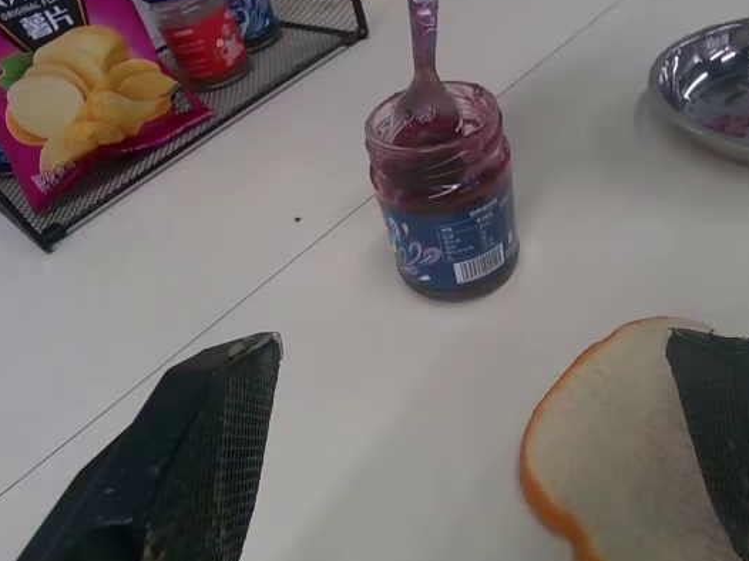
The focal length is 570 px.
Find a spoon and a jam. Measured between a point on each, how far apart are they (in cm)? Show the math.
Spoon: pixel (426, 118), depth ~ 21.2 cm
Jam: pixel (446, 194), depth ~ 21.6 cm
Gap across the image ~ 2.9 cm
Depth gap = 21.6 - 21.2 = 0.4 cm
Total distance = sqrt(gap across the image**2 + depth gap**2) = sqrt(2.9**2 + 0.4**2) = 2.9 cm
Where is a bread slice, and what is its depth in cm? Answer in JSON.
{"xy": [610, 474], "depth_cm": 18.0}
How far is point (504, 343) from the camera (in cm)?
24.1
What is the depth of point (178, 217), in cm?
35.2
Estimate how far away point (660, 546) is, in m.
0.166
